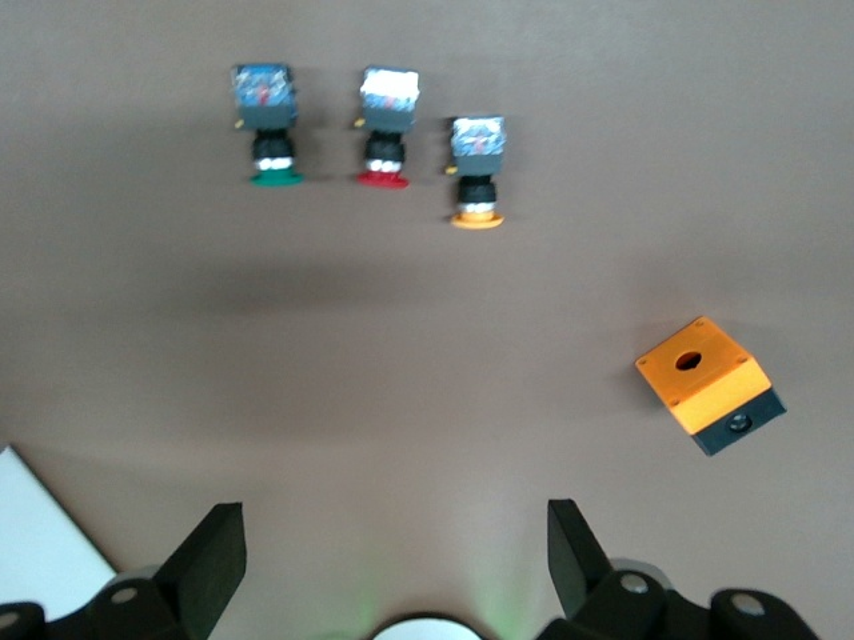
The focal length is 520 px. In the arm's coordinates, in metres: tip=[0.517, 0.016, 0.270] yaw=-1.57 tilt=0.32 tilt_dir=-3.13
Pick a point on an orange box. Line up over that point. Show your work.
Orange box: pixel (702, 384)
Going straight down, the gripper lands at: (410, 249)
Offset right in the picture ≈ 0.225 m
Offset up in the picture ≈ -0.091 m
Picture right, in the arm's axes = (cos(yaw), sin(yaw)) = (cos(-1.57), sin(-1.57)) = (0.001, -1.000)
Picture up, in the arm's axes = (-sin(yaw), cos(yaw)) = (1.000, 0.001)
Move = offset right × picture right + offset up × picture up = 0.225 × (0.001, -1.000) + (-0.091) × (1.000, 0.001) = (-0.091, -0.225) m
Target = tip + move = (0.517, 0.016) + (-0.091, -0.225) = (0.426, -0.209) m
Distance to move = √((-0.091)² + (-0.225)²) = 0.243 m
Lined up before moving (within 0.02 m)? 0.243 ≥ 0.02, so no
